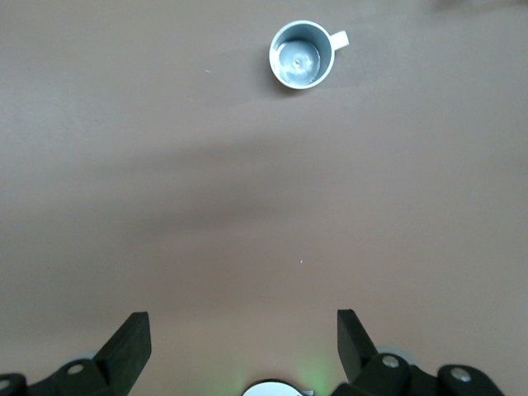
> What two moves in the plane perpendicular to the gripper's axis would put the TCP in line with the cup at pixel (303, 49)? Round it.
To line the gripper up with the cup at pixel (303, 49) in its own frame, it should move 7 centimetres to the right and 25 centimetres up.
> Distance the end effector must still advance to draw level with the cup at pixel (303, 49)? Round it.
The along-axis distance from the fingertips to the cup at pixel (303, 49) works out to 35 centimetres.
